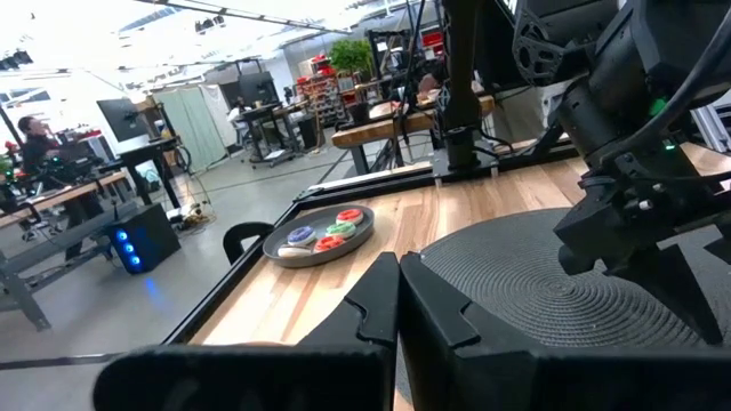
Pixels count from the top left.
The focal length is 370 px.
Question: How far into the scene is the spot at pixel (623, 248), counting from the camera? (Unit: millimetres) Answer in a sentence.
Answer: The distance from the camera to the spot at pixel (623, 248) is 257 millimetres.

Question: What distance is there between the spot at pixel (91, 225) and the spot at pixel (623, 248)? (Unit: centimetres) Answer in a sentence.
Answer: The spot at pixel (91, 225) and the spot at pixel (623, 248) sit about 384.2 centimetres from each other.

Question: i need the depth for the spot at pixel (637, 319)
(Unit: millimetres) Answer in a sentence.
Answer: From where the picture was taken, the spot at pixel (637, 319) is about 313 millimetres away.

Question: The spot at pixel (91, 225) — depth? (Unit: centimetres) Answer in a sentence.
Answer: The z-distance from the camera to the spot at pixel (91, 225) is 313.4 centimetres.

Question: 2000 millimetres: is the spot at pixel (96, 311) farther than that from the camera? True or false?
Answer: true

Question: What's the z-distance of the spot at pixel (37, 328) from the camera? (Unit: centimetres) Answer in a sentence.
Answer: The spot at pixel (37, 328) appears at a camera distance of 275.8 centimetres.

